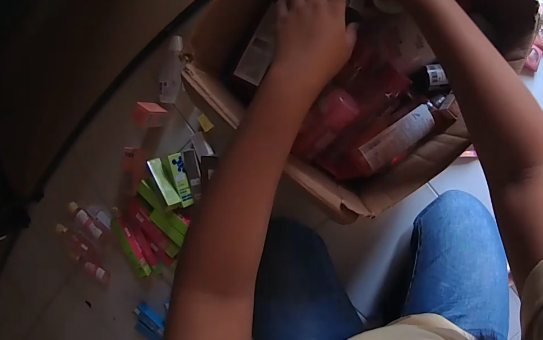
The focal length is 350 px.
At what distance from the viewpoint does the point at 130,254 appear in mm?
741

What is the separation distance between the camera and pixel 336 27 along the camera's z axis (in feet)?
1.080

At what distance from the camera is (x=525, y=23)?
30.3cm

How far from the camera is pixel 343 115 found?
423 mm

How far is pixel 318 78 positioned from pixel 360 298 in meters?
0.557

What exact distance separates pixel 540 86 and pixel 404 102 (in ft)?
1.371

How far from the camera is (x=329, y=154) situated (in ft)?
1.632

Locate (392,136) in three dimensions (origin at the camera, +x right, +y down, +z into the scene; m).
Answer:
(0.154, -0.043, 0.422)

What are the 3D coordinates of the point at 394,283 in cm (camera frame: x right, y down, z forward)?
(25.3, 25.2, 69.2)

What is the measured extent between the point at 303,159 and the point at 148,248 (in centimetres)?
48.1

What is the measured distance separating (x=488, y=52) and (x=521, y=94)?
0.053 meters

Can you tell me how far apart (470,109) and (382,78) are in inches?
7.28

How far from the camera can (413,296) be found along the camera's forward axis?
51.4 cm

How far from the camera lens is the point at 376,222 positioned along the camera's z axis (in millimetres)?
692

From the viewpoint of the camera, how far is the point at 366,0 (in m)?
0.396

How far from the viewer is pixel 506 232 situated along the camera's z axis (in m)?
0.243

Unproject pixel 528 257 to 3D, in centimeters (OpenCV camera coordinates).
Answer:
(19.0, 7.4, 20.6)

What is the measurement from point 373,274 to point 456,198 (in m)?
0.252
